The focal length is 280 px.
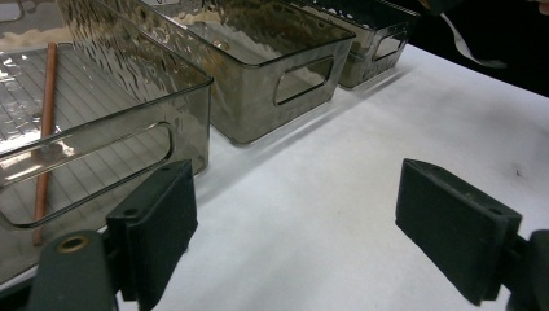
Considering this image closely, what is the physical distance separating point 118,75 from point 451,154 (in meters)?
0.345

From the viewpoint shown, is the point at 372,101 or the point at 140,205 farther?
the point at 372,101

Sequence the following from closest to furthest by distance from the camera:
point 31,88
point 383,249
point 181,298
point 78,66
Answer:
point 181,298
point 383,249
point 31,88
point 78,66

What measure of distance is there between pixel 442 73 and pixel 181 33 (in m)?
0.426

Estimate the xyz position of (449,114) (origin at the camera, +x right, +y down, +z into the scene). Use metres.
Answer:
(0.225, -0.053, 0.358)

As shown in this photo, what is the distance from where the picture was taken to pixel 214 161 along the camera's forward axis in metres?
0.229

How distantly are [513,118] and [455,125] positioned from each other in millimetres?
117

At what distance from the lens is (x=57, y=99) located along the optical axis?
24.9 centimetres

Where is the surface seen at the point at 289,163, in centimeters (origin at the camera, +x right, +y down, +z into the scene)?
(1.3, 0.7, 24.1)

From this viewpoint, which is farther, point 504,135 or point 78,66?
point 504,135

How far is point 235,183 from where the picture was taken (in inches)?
8.48

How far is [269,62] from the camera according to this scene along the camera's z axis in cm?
20.3

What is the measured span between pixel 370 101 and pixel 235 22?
8.70 inches

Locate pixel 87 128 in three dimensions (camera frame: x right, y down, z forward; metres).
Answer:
(-0.084, -0.012, 0.126)

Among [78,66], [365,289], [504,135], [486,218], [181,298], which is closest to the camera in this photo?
[486,218]

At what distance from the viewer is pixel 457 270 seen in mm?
76

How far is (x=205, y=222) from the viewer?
0.186 m

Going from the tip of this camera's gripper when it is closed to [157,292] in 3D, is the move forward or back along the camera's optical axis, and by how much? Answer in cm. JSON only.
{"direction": "back", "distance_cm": 4.4}

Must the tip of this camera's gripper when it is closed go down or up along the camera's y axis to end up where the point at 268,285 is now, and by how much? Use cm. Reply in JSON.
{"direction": "down", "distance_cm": 6.8}

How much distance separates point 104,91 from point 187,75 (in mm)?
128

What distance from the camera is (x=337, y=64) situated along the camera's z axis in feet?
0.930

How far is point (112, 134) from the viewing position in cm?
13.7

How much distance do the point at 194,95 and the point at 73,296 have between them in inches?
5.22

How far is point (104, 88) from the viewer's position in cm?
27.1

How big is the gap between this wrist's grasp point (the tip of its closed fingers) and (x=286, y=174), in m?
0.118

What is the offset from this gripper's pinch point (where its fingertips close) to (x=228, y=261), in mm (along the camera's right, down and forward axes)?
(-37, 56, 56)

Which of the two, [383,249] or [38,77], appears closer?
[383,249]
